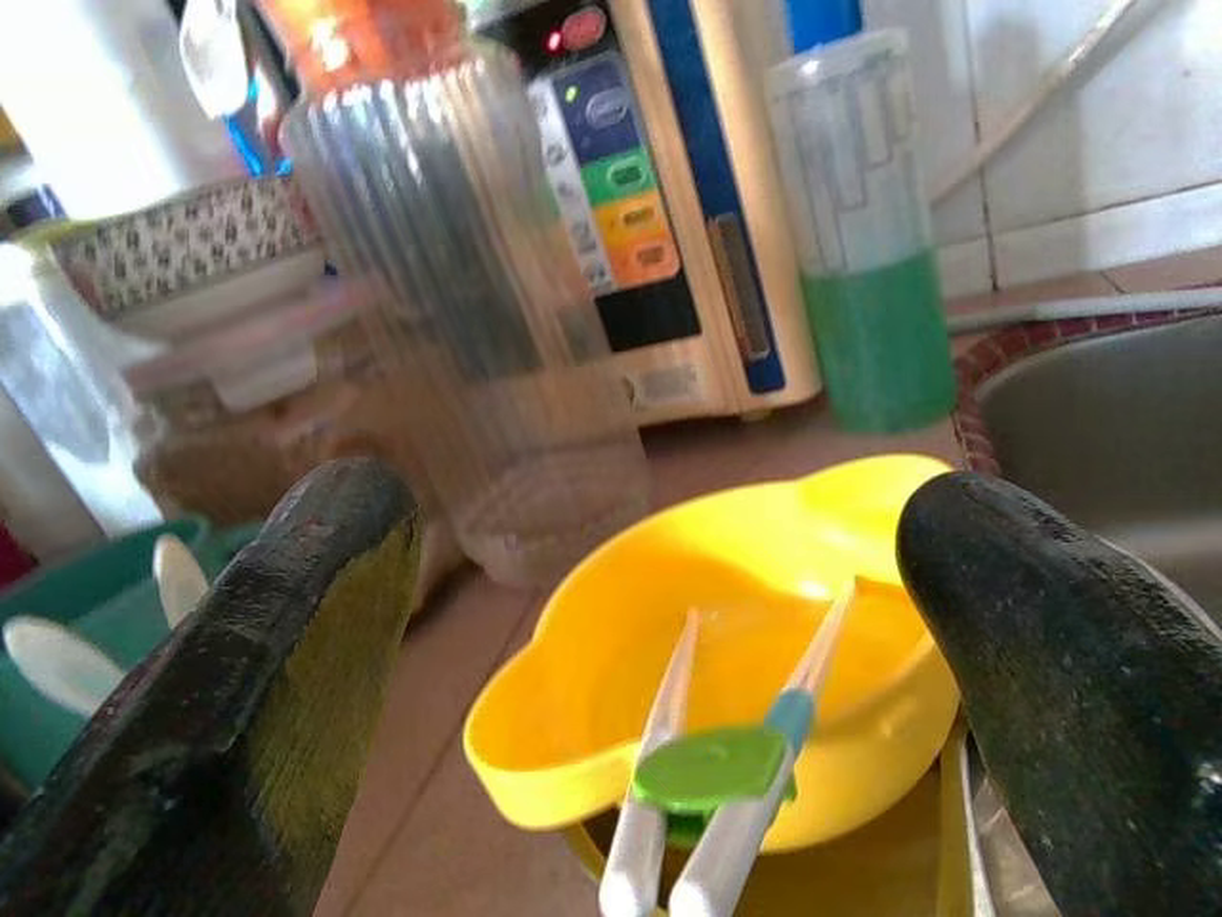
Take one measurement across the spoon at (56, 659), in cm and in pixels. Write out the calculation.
True size ≈ 1.8 cm
Opposite edges: (35, 689), (75, 635)
Size in the image = √((75 - 35)² + (689 - 635)²) = 67 px
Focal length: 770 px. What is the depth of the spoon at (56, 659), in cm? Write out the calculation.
Distance = focal length × true size / size in the image = 770 × 1.8 / 67 = 20.7 cm
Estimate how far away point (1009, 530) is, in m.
0.082
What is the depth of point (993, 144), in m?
0.454
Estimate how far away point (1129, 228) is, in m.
0.462
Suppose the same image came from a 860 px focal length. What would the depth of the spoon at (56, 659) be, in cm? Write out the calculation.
Distance = focal length × true size / size in the image = 860 × 1.8 / 67 = 23.1 cm
